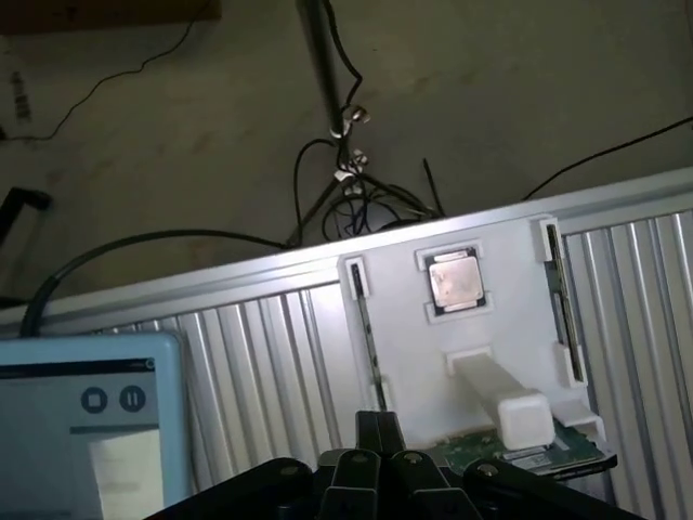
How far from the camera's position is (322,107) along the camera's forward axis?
1.23m

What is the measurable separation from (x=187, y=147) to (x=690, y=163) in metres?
1.44

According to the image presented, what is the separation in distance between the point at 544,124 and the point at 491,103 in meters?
0.16

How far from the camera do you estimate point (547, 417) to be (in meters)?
0.24

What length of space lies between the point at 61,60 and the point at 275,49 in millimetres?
649

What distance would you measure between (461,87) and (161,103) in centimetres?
88.1

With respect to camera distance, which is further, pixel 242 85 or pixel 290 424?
pixel 242 85

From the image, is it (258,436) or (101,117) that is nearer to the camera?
(258,436)

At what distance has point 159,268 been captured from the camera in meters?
1.25

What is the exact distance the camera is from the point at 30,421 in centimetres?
37.5

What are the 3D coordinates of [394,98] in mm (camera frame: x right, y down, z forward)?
(141, -482, 1227)

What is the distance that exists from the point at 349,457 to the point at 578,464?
0.915 feet

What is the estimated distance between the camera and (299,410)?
1.300ft

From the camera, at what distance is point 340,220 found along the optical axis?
1.15 m

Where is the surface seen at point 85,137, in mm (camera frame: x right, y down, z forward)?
(-780, -383, 1263)

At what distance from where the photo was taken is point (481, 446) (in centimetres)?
34.9

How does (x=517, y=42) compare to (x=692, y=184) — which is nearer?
(x=692, y=184)

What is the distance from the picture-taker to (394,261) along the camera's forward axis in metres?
0.38

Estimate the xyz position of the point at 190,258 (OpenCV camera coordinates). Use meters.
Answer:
(-0.456, -0.020, 1.247)

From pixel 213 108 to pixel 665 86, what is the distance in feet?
4.26

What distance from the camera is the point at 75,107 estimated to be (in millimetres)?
1264
